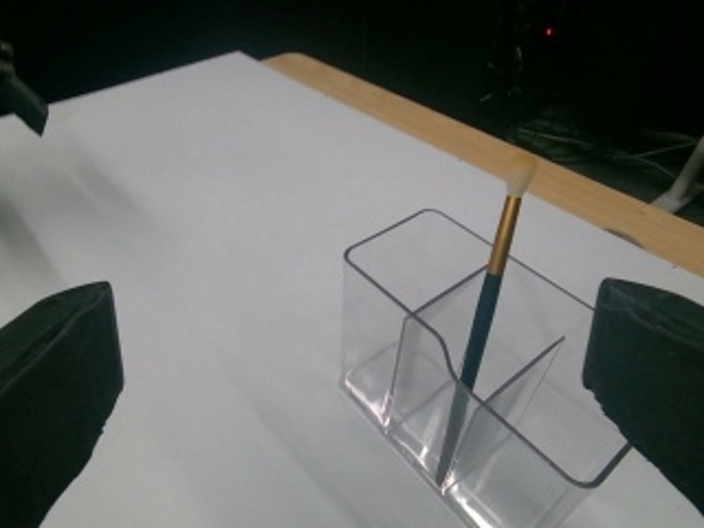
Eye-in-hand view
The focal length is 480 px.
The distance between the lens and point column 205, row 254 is 14.1 inches.
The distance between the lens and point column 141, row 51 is 44.7 inches.
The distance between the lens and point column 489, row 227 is 15.8 inches.
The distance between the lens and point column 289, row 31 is 55.2 inches.
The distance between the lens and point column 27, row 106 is 12.7 inches.
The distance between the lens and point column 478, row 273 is 8.6 inches.
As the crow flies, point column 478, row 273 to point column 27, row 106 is 13.0 inches.
